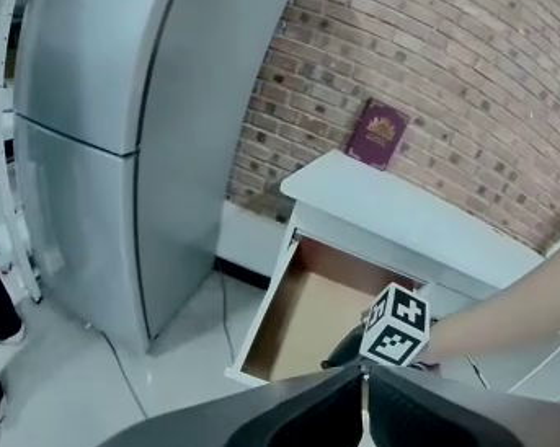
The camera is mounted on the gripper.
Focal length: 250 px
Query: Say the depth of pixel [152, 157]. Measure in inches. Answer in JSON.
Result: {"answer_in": 22.7}
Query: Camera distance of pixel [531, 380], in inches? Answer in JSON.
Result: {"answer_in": 17.3}
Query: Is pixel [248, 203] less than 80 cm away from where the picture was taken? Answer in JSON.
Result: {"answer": false}
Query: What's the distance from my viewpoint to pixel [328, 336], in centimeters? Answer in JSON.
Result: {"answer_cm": 48.9}
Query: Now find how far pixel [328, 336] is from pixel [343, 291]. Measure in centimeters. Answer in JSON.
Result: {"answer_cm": 11.9}
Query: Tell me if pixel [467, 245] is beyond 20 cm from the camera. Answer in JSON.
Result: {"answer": true}
